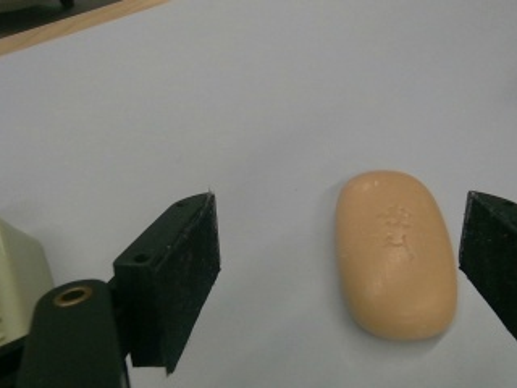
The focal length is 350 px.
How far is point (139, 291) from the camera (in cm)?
6.5
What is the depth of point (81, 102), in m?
0.260
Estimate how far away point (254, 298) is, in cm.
17.7
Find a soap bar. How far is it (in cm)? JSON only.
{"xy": [395, 254], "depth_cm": 16.4}
